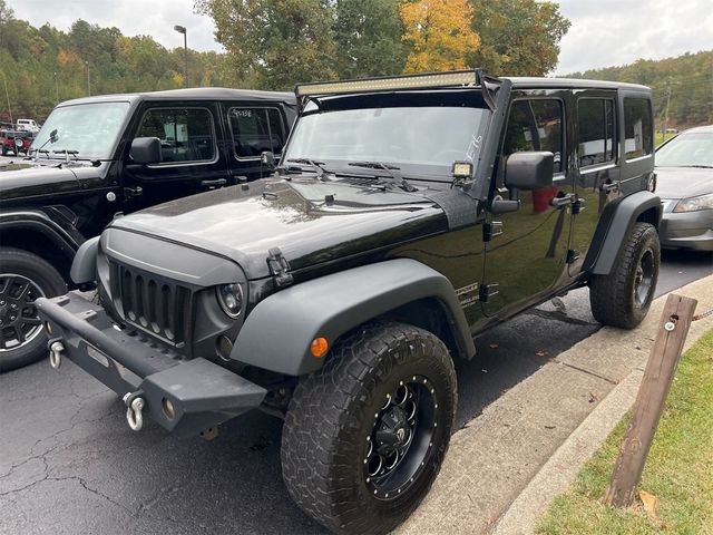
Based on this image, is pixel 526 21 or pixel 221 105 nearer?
pixel 221 105

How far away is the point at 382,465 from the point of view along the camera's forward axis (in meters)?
2.44

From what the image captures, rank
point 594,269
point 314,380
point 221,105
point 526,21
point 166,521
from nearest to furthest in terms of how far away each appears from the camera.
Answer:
1. point 314,380
2. point 166,521
3. point 594,269
4. point 221,105
5. point 526,21

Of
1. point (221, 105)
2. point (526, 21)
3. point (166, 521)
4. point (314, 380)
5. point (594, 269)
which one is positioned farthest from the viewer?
point (526, 21)

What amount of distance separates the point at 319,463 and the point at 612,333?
3475 mm

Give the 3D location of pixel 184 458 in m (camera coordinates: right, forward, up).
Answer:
(-0.97, 3.05, -1.07)

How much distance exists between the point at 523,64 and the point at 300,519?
3710 cm

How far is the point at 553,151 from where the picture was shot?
143 inches

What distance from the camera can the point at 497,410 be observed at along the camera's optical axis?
3.36m

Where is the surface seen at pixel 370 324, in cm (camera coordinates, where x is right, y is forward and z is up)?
(6, 235, -25)

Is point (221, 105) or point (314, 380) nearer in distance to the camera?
point (314, 380)

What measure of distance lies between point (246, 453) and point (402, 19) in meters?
29.2

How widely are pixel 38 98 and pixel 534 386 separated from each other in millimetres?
75314

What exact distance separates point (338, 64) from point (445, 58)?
229 inches

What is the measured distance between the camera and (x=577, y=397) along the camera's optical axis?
3598mm

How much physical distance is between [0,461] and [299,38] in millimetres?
23048

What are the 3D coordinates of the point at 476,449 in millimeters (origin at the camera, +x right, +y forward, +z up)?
(655, 2973, -996)

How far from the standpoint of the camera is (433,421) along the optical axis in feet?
8.34

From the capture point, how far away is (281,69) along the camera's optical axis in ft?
74.1

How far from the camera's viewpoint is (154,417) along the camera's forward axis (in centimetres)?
204

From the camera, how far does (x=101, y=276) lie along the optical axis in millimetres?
2977

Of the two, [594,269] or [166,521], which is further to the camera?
[594,269]

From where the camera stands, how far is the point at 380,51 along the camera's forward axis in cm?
2738
